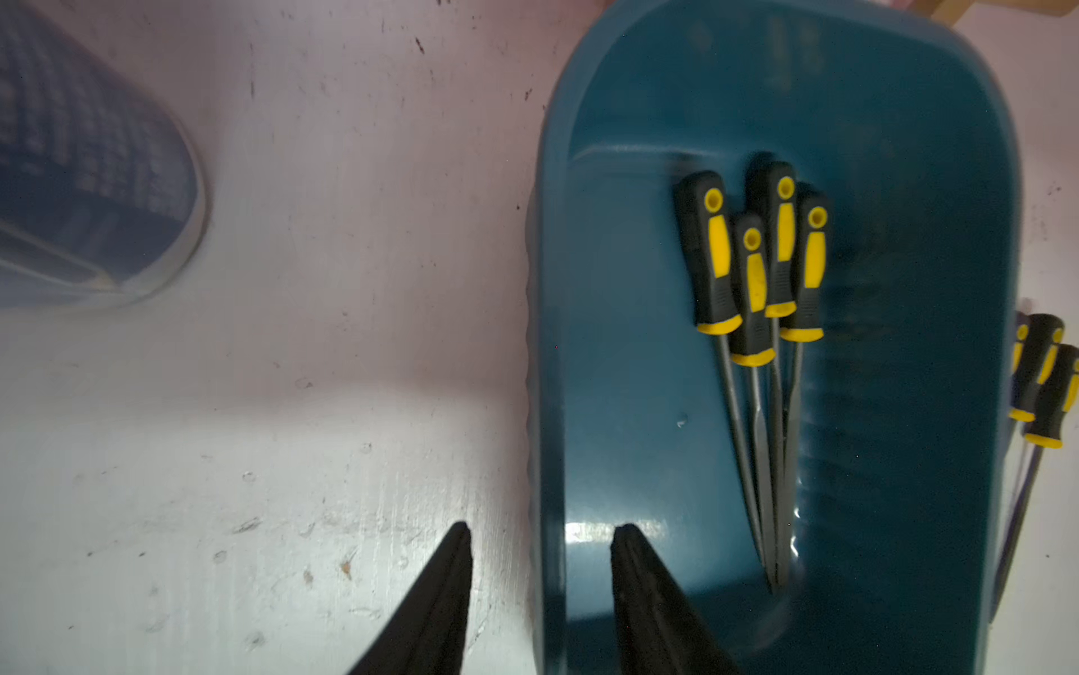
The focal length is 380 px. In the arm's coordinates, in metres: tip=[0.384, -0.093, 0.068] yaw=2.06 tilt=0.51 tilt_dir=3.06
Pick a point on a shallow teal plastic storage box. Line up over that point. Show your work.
Shallow teal plastic storage box: pixel (912, 176)
Going straight down, the gripper lands at: (541, 545)
Gap right in the image ≈ 0.149 m
Gap up in the image ≈ 0.102 m
Image right, in the arm's axes = (cos(yaw), sin(yaw)) = (cos(2.06), sin(2.06)) = (-0.470, 0.883)
Image up, in the arm's axes = (-sin(yaw), cos(yaw)) = (-0.883, -0.470)
Move = gap right × image right + gap up × image up = 0.149 × (-0.470, 0.883) + 0.102 × (-0.883, -0.470) = (-0.160, 0.084) m
New position = tip + move = (0.384, -0.093) + (-0.160, 0.084) = (0.224, -0.009) m
Length of the move = √((-0.160)² + 0.084²) = 0.181 m
Lined up to begin with (within 0.02 m)? 0.181 ≥ 0.02, so no
